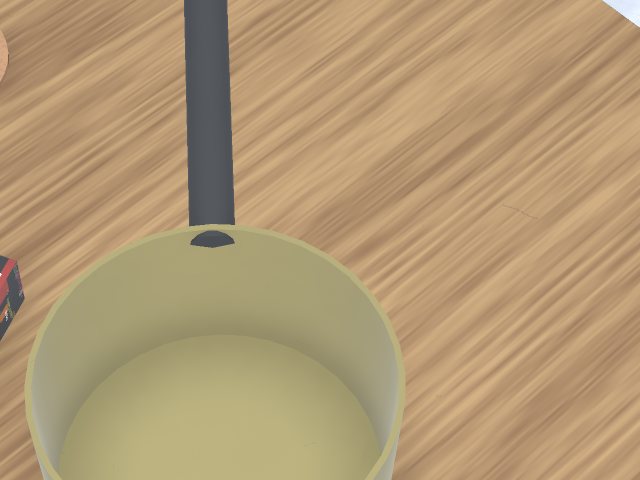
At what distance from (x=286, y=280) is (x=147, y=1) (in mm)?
258

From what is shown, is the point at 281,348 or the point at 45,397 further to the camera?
the point at 281,348

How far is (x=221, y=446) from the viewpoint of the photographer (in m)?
0.88

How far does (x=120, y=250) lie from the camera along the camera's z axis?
2.751 feet

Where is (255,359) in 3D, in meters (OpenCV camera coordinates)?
(-0.033, 0.061, 0.912)

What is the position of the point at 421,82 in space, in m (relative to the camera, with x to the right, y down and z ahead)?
(0.058, -0.090, 1.023)

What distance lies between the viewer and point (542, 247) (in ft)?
3.15

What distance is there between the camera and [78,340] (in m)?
0.86

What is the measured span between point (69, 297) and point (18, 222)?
5.85 inches

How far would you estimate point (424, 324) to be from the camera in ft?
3.05

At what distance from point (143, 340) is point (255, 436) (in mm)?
76

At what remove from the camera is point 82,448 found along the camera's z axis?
88.1cm

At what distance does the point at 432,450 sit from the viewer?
2.918 ft

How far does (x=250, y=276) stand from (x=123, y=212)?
121 mm

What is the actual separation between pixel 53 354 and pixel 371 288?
189 mm

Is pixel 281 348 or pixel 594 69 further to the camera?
pixel 594 69

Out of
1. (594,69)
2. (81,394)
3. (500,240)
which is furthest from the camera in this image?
(594,69)

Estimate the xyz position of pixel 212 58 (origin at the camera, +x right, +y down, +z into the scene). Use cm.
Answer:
(-5.3, -9.0, 88.5)

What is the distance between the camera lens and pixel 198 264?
868 mm

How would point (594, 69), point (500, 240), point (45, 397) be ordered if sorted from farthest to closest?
point (594, 69) → point (500, 240) → point (45, 397)

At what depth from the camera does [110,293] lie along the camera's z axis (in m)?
0.85

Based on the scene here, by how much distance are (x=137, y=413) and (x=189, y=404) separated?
26 millimetres
